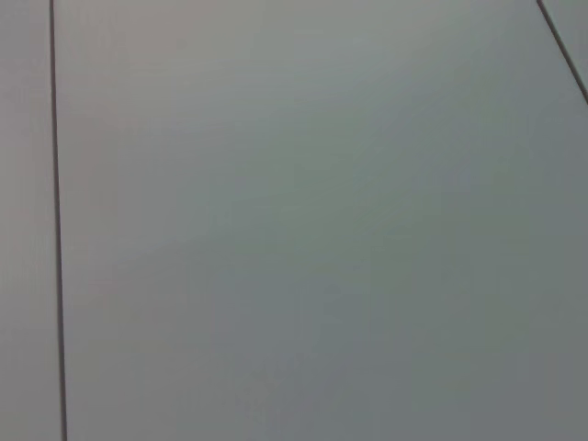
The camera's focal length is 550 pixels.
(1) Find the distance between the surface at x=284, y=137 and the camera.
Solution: approx. 37.0 centimeters
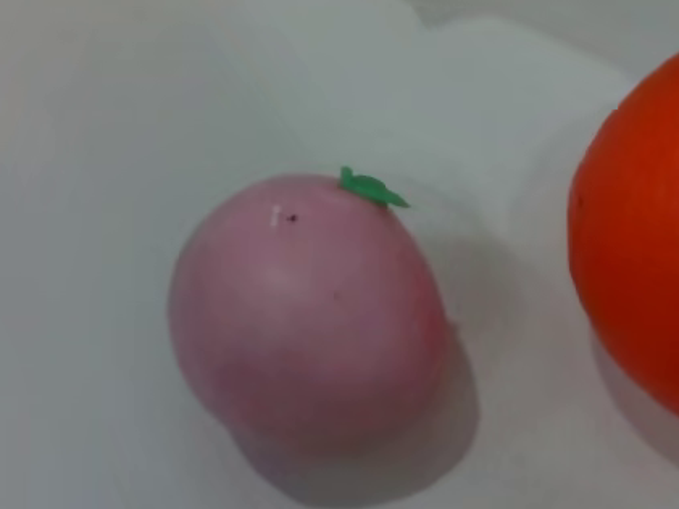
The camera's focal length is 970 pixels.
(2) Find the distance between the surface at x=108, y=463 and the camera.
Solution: approx. 25.4 centimeters
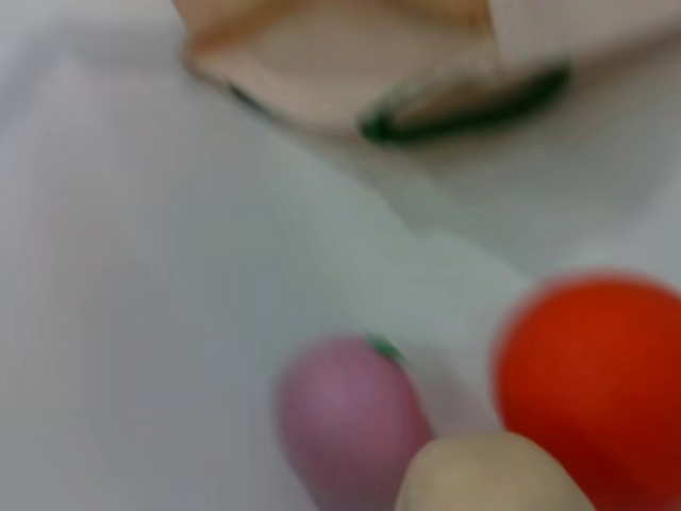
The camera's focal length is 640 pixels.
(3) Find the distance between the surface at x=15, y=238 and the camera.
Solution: approx. 35.2 centimeters
